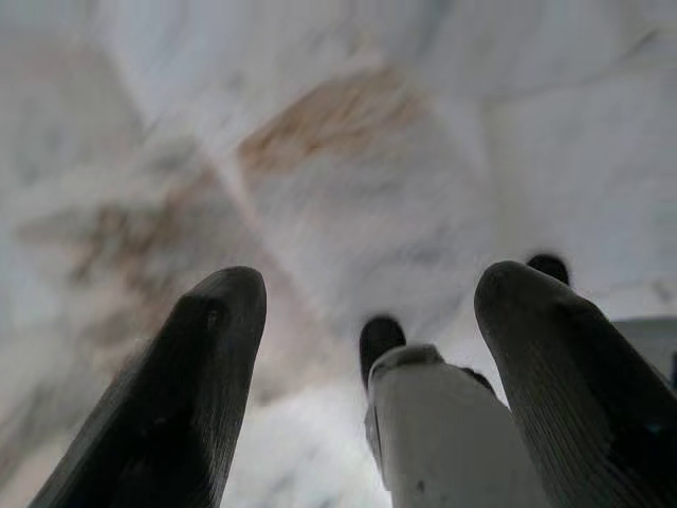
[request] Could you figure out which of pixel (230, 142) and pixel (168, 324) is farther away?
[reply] I'd go with pixel (230, 142).
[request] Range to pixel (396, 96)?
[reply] Close to 65.2 cm.
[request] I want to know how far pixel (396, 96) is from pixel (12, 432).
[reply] About 79.1 cm.
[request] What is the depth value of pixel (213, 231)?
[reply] Pixel (213, 231) sits about 65.9 cm away.
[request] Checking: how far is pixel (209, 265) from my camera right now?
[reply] Estimated at 65.9 cm.
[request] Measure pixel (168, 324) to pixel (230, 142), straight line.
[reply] About 63.7 cm apart.
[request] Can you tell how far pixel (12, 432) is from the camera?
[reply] Approximately 66.8 cm.
